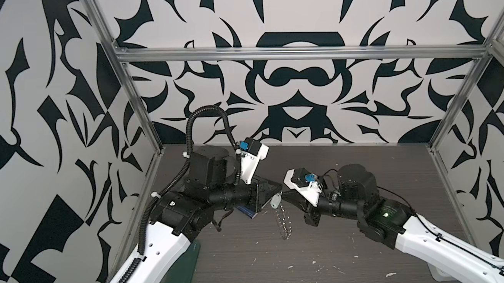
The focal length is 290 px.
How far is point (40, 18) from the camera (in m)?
0.683
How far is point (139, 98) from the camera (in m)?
1.080
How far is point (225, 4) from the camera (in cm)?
84.8
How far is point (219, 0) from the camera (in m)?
0.838
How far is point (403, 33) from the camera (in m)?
0.919
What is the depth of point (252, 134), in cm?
123.3
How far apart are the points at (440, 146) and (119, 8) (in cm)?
126.7
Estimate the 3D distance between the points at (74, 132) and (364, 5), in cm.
89.0
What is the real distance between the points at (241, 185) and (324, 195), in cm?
17.5
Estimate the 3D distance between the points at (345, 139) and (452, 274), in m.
0.842
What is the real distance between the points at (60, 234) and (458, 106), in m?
1.357
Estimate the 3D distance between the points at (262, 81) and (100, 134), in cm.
55.3
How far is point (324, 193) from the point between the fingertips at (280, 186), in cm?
10.8
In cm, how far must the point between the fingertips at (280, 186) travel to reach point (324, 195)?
11.2
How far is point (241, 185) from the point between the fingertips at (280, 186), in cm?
11.8
